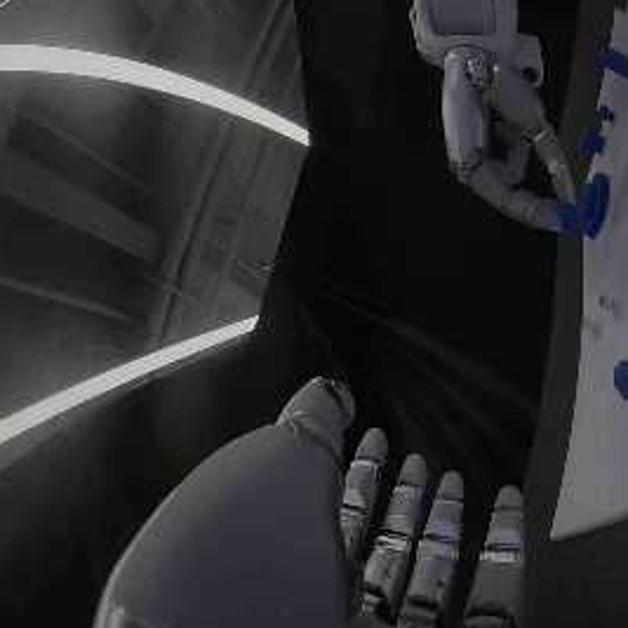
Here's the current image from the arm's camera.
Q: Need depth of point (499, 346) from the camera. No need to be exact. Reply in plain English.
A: That's 1.0 m.
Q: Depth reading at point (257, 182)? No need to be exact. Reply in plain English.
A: Point (257, 182) sits about 3.1 m away.
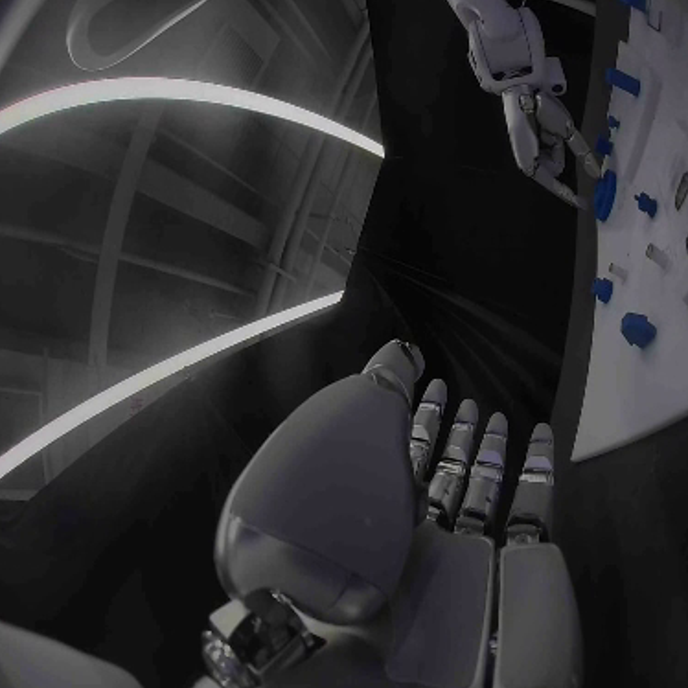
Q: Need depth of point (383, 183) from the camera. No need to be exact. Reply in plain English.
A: That's 1.5 m.
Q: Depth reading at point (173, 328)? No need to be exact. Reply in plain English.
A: Point (173, 328) sits about 2.0 m away.
